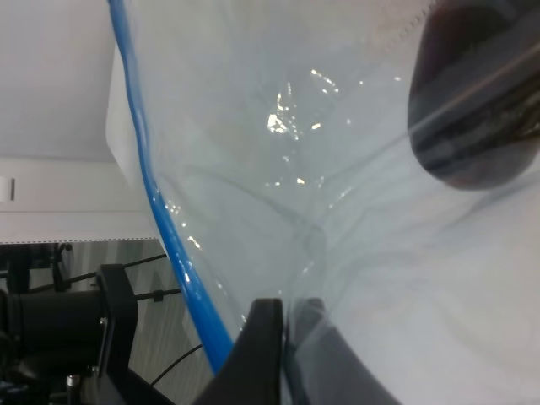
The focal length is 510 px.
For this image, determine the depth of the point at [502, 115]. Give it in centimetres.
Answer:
Roughly 23.2 cm.
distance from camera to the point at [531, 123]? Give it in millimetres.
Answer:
Roughly 219 mm.
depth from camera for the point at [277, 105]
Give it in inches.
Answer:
Roughly 15.7 in.
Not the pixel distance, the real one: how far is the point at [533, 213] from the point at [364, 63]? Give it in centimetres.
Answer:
Roughly 14.8 cm.
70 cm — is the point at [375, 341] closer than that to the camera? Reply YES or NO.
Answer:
YES.
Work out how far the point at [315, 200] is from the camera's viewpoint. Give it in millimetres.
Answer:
Roughly 359 mm.
